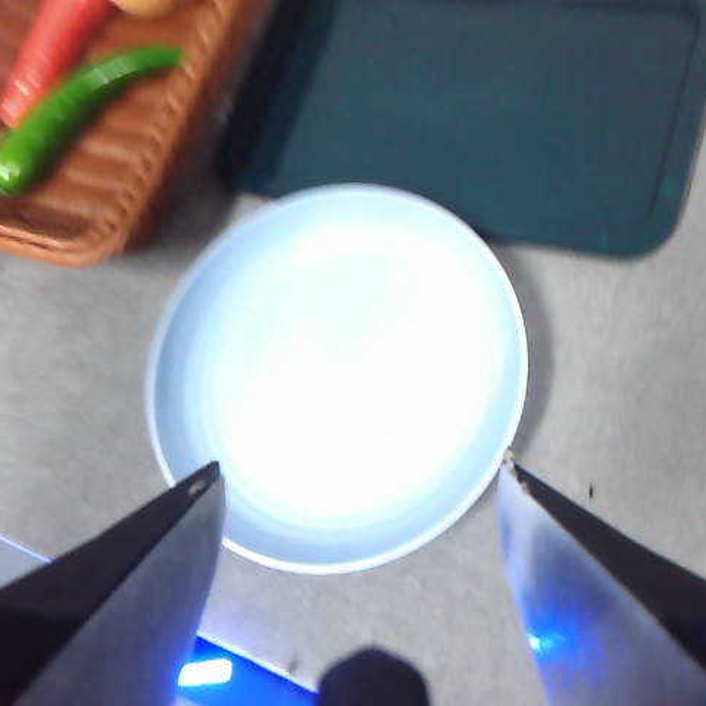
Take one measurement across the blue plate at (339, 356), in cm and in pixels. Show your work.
Real size ≈ 19.9 cm
Opposite edges: (216, 240), (463, 513)
Size in the image = √((463 - 216)² + (513 - 240)²) = 368 px
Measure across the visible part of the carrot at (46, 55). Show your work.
Real size ≈ 3.2 cm
Opposite edges: (26, 42), (67, 69)
Size in the image = √((67 - 26)² + (69 - 42)²) = 49 px
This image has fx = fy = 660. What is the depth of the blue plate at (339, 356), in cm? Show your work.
Depth = focal length · real size / size in the image = 660 · 19.9 / 368 = 35.7 cm
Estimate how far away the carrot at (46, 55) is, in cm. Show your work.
Depth = focal length · real size / size in the image = 660 · 3.2 / 49 = 43.1 cm
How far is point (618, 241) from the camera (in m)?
0.330
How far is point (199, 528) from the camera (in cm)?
11.0
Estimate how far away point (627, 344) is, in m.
0.319
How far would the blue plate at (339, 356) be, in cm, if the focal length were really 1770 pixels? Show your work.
Depth = focal length · real size / size in the image = 1770 · 19.9 / 368 = 95.7 cm
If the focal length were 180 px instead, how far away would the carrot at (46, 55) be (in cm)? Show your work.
Depth = focal length · real size / size in the image = 180 · 3.2 / 49 = 11.8 cm
